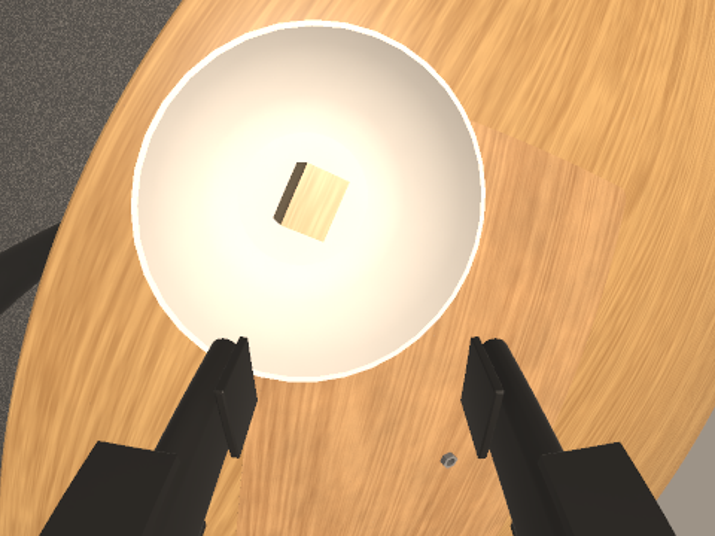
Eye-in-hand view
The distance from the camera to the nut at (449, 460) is 34.1 centimetres.
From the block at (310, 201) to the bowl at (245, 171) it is 4.3 centimetres.
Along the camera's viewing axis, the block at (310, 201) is 20.8 centimetres out.
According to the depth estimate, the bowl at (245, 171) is 21.7 centimetres from the camera.
